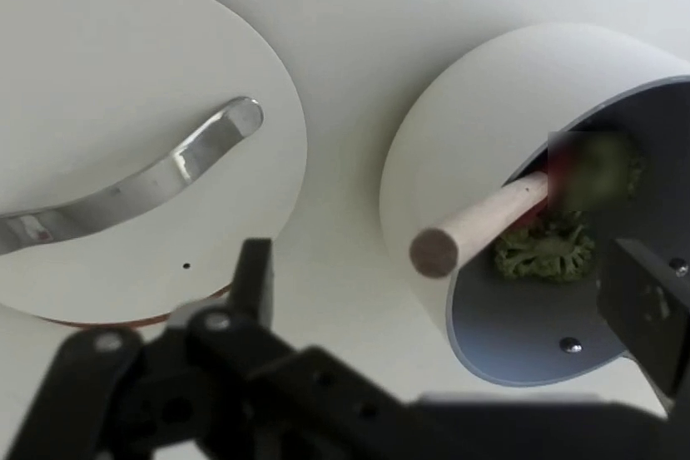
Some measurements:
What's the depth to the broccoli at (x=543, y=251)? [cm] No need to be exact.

About 43cm

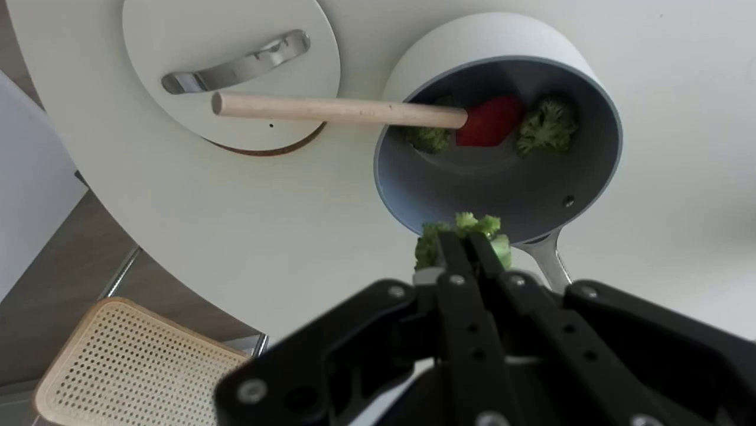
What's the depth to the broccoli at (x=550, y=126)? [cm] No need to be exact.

About 43cm

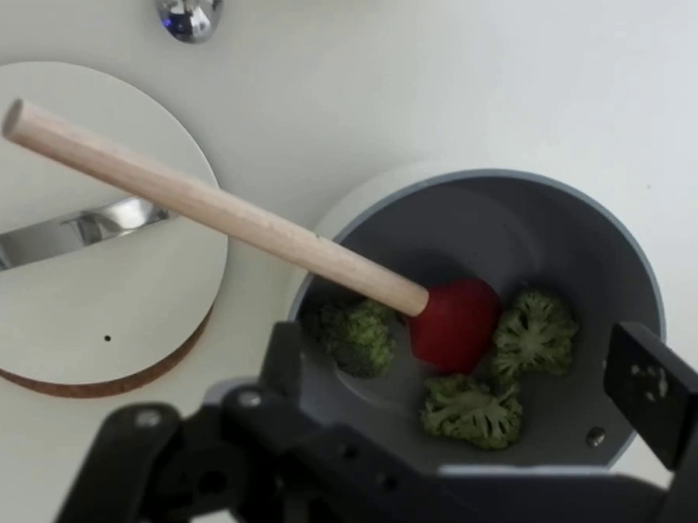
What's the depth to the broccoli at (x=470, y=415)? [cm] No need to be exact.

About 38cm

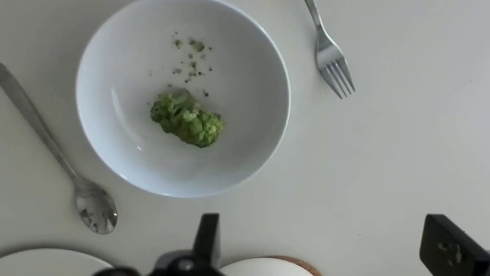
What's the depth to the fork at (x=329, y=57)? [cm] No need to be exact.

About 37cm

